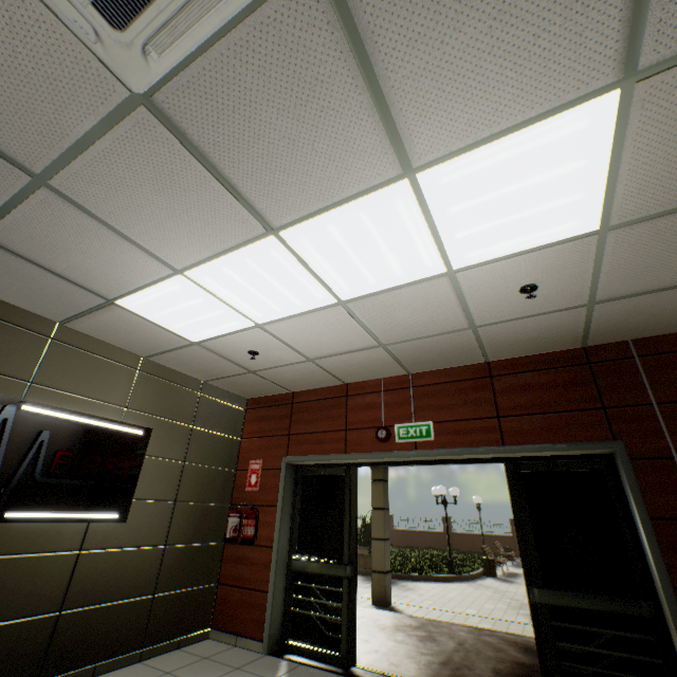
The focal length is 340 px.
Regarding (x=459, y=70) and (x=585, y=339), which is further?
(x=585, y=339)

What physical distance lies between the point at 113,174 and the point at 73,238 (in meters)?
0.84

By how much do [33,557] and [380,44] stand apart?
15.8ft

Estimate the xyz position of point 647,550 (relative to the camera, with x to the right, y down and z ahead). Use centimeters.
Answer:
(268, 184, 293)

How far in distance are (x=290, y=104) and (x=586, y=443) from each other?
393 centimetres

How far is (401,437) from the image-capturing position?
438 centimetres

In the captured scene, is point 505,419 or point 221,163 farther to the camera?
point 505,419

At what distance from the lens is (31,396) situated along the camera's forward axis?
11.2 feet

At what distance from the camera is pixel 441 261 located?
260cm

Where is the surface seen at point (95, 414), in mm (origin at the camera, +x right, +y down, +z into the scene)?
(-2781, 866, 3877)

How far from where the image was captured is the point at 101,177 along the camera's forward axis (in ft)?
6.67

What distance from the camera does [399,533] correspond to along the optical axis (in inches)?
1018

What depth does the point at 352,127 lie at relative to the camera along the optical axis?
67.7 inches

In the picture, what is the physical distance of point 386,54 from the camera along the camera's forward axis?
1.44 meters

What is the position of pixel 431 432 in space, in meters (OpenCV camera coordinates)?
(1.16, 1.17, 4.23)

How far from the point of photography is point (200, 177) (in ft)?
6.59

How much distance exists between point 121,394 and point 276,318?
7.65ft

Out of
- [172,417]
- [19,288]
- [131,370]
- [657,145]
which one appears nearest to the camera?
[657,145]

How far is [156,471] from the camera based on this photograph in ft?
14.3

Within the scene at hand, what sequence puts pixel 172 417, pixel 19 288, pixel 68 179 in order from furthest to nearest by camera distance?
1. pixel 172 417
2. pixel 19 288
3. pixel 68 179

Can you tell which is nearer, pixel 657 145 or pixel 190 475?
pixel 657 145

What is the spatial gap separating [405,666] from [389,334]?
12.4 feet

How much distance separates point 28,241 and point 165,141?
1.64 metres
